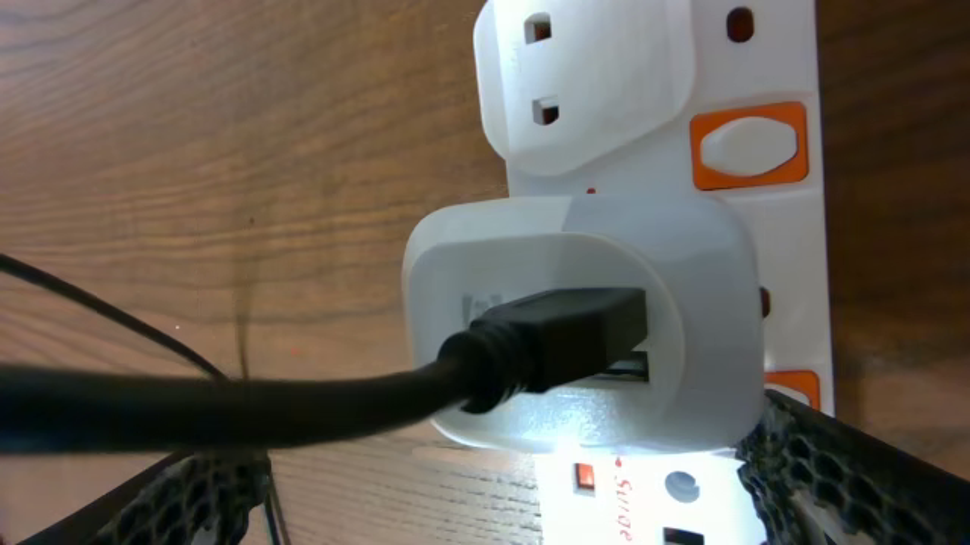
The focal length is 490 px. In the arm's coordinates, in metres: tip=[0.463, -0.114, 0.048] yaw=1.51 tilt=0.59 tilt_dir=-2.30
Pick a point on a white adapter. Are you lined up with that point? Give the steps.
White adapter: pixel (710, 326)
Where the gripper would land: (482, 447)
Error right in the image: about 0.040 m
Error up in the image: about 0.028 m
Image right, in the arm's axes = (cos(yaw), sin(yaw)) = (cos(1.51), sin(1.51)) = (0.061, 0.998)
Image up, in the arm's axes = (-sin(yaw), cos(yaw)) = (-0.998, 0.061)
Move = error right * image right + error up * image up = 0.040 * (0.061, 0.998) + 0.028 * (-0.998, 0.061) = (-0.026, 0.042) m
Target = tip + move = (0.463, -0.114) + (-0.026, 0.042) = (0.437, -0.072) m
Length of the move = sqrt((-0.026)^2 + 0.042^2) = 0.049 m
Lined up (within 0.02 m)? 0.049 >= 0.02, so no
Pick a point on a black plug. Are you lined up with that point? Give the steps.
Black plug: pixel (553, 341)
Where the gripper would land: (482, 447)
Error right in the image: about 0.026 m
Error up in the image: about 0.030 m
Image right, in the arm's axes = (cos(yaw), sin(yaw)) = (cos(1.51), sin(1.51)) = (0.061, 0.998)
Image up, in the arm's axes = (-sin(yaw), cos(yaw)) = (-0.998, 0.061)
Move = error right * image right + error up * image up = 0.026 * (0.061, 0.998) + 0.030 * (-0.998, 0.061) = (-0.028, 0.028) m
Target = tip + move = (0.463, -0.114) + (-0.028, 0.028) = (0.435, -0.086) m
Length of the move = sqrt((-0.028)^2 + 0.028^2) = 0.040 m
Lined up (within 0.02 m)? 0.040 >= 0.02, so no
